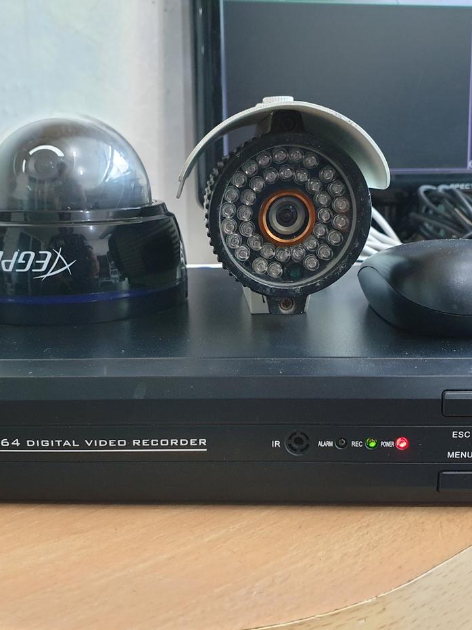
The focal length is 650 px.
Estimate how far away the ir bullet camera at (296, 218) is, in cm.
28.1
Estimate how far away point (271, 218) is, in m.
0.243
